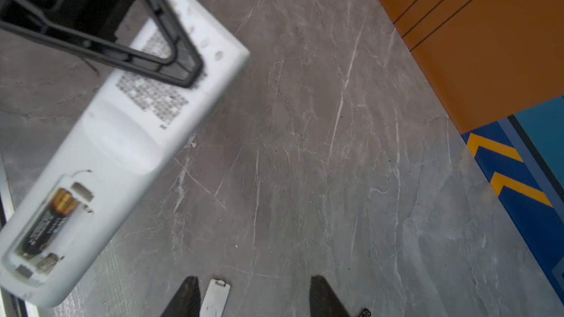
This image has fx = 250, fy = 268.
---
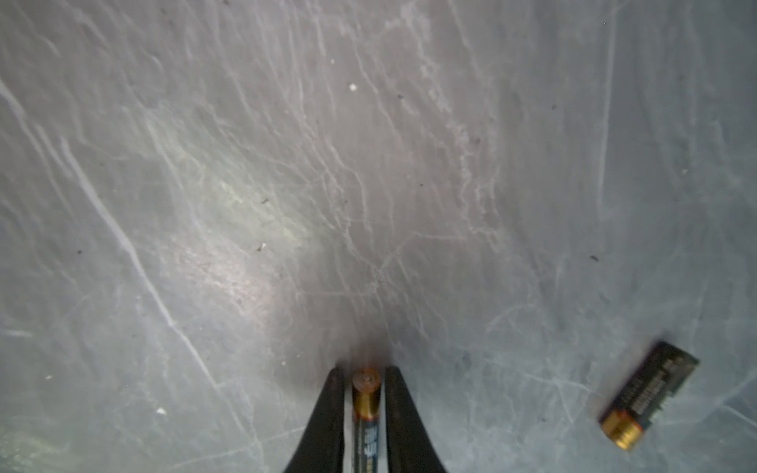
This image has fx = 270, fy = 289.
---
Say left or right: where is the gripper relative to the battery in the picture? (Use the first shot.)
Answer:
Right.
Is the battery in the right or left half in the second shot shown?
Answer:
Right.
